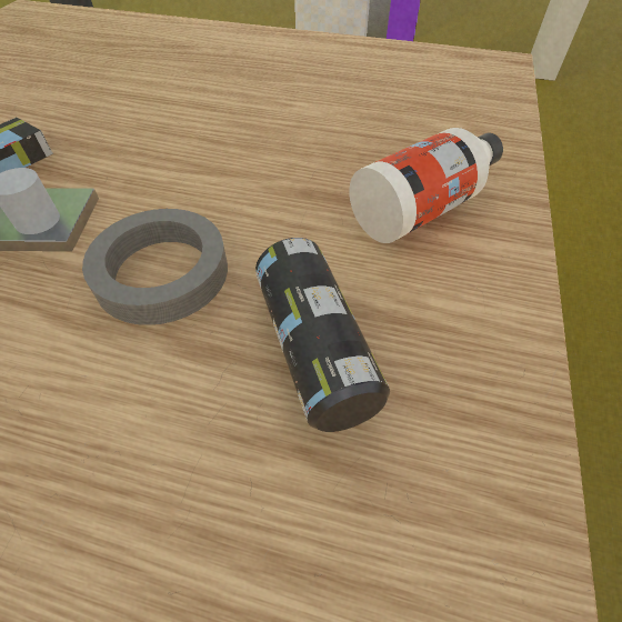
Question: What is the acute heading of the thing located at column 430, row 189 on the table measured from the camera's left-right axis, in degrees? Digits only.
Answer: 37

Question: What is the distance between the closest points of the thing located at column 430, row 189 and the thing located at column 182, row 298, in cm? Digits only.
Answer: 12

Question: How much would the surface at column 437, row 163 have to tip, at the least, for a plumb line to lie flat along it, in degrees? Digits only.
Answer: 63

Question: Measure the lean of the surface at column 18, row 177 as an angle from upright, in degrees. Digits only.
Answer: 90

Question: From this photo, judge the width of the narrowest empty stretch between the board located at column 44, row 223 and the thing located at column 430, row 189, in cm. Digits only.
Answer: 24

